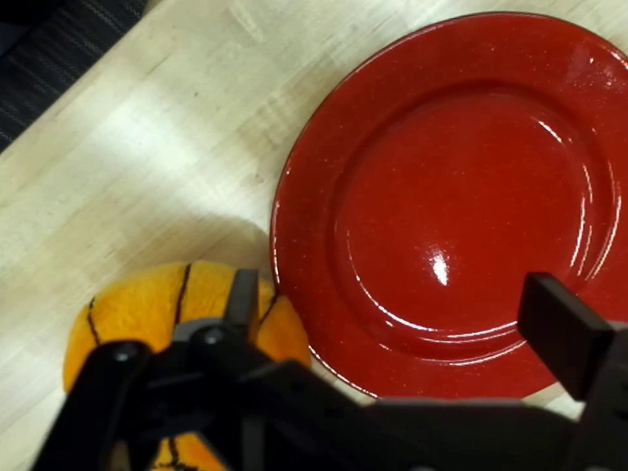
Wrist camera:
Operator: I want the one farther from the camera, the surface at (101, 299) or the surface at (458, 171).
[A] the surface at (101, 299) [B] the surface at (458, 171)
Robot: B
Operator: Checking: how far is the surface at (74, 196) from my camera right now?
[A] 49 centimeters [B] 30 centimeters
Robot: B
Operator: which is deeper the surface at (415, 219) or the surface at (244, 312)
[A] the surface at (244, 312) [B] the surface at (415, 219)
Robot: B
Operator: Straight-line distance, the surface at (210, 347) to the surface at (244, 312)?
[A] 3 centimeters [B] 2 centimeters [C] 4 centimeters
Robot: B
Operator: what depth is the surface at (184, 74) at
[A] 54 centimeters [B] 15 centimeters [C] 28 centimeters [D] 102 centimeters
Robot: C
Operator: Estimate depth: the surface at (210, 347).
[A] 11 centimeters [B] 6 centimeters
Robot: A
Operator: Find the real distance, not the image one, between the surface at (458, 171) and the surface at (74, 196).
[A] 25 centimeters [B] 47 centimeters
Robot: A
